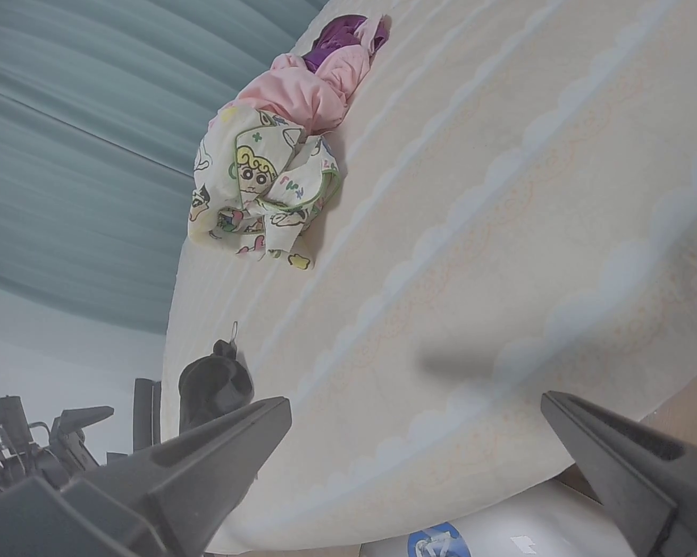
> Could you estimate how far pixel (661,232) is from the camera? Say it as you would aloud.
Two inches.
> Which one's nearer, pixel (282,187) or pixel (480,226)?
Pixel (480,226).
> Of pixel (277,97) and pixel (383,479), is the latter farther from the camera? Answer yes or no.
No.
